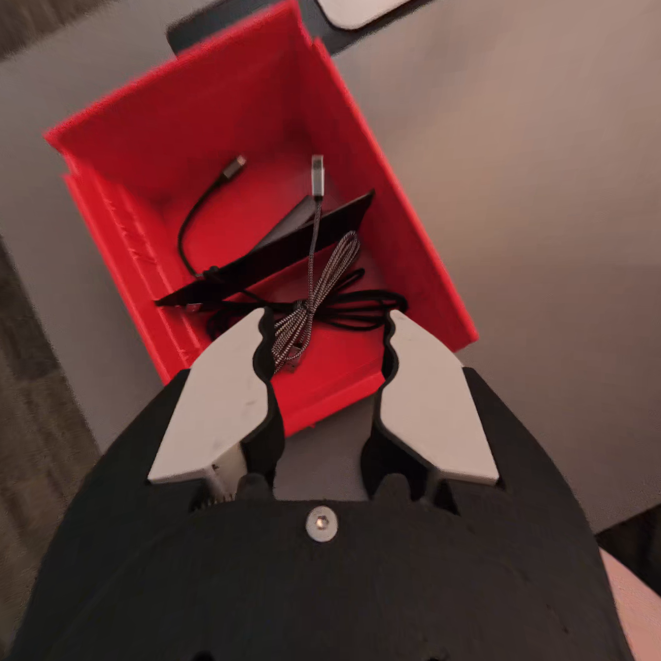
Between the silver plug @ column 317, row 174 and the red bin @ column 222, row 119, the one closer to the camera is the silver plug.
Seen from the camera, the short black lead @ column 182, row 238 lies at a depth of 30 cm.
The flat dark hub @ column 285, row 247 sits 24 cm from the camera.
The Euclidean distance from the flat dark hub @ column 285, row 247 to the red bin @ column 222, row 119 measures 14 cm.
